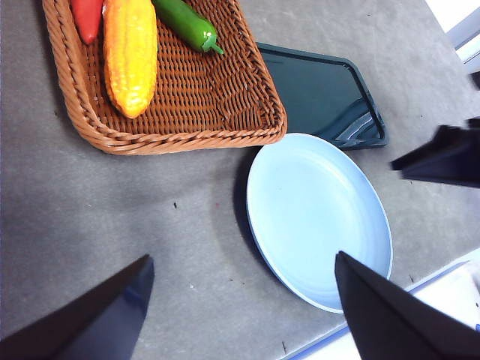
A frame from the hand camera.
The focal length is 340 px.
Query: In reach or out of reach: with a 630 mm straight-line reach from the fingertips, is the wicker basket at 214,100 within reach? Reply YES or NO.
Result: YES.
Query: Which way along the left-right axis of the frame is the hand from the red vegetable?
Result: right
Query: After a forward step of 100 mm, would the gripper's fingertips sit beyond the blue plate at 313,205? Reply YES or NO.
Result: NO.
